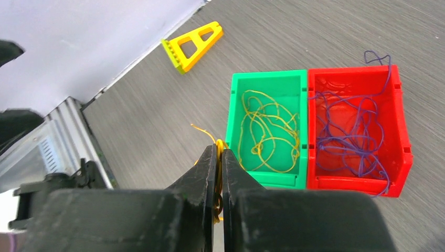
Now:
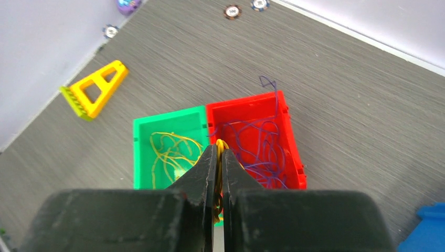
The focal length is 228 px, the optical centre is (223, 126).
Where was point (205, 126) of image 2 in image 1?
[305, 89]
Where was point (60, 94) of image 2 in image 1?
[159, 47]
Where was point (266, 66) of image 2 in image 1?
[370, 44]
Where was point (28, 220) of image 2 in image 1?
[121, 150]
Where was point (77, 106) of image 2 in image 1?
[175, 58]
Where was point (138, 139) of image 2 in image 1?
[235, 92]
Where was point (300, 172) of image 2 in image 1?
[407, 151]
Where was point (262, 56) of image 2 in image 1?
[367, 33]
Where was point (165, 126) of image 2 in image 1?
[261, 85]
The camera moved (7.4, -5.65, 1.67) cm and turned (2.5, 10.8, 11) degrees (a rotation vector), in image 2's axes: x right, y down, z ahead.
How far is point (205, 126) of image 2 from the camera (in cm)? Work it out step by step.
Match in image 1: (305, 89)
Lens distortion: small
Corrected for the turn = (305, 89) rotated by (-2.5, -10.8, -11) degrees = (252, 90)
Disparity in x = 252 - 205 = 47 px
Pixels from centre = 252 - 223 = 29 px
Depth = (focal length × move right - pixels from centre × move ahead) / disparity = (228 × 7.4 - 29 × 1.67) / 47 = (1687.2 - 48.43) / 47 = 1638.77 / 47 = 34.9 cm
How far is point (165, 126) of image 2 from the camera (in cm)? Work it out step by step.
Match in image 1: (261, 85)
Lens distortion: small
Corrected for the turn = (261, 85) rotated by (-2.5, -10.8, -11) degrees = (210, 93)
Disparity in x = 210 - 165 = 45 px
Pixels from centre = 210 - 223 = -13 px
Depth = (focal length × move right - pixels from centre × move ahead) / disparity = (228 × 7.4 - (-13) × 1.67) / 45 = (1687.2 - (-21.71)) / 45 = 1708.91 / 45 = 38.0 cm
